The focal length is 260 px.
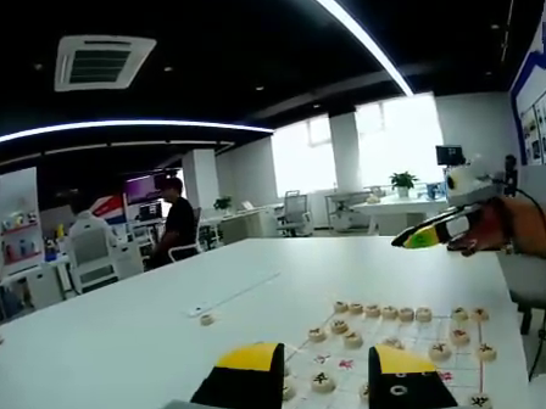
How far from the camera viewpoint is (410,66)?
10.345 feet

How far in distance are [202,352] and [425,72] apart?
4.433 m

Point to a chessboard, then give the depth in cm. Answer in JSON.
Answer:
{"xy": [416, 343], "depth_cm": 26.3}

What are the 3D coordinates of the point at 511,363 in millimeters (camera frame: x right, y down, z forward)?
(260, 176, 151)

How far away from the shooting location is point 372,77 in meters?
3.799

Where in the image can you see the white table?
(104, 353)

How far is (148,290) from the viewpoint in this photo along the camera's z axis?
709mm

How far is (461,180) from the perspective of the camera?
0.310m

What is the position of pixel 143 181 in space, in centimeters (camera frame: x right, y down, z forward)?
(-167.4, -31.6, 300.2)

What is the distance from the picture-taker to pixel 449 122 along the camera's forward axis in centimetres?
362.4

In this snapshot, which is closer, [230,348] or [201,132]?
[230,348]

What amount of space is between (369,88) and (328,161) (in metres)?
1.766

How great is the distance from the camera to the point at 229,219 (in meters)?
4.256

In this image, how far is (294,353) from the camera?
0.313 m

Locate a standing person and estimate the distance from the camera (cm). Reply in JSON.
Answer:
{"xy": [177, 227], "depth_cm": 224.9}

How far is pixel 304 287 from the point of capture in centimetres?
55.9

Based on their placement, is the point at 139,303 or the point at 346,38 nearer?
the point at 139,303

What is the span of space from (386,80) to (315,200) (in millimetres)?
2769

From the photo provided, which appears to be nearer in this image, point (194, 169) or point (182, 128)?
point (182, 128)

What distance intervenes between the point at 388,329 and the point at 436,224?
17.0 cm
